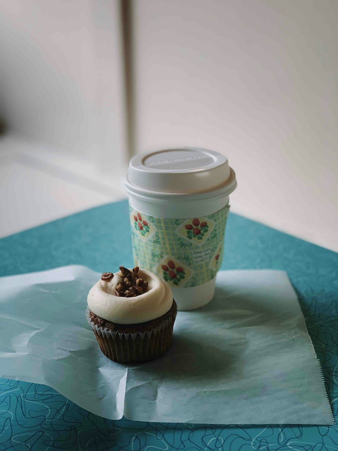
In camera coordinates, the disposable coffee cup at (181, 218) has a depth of 23 inches.
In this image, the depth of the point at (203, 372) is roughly 22 inches.
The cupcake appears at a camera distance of 21 inches.
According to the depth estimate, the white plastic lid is 23 inches from the camera.
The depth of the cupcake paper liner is 22 inches.
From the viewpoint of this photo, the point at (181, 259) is 24 inches away.
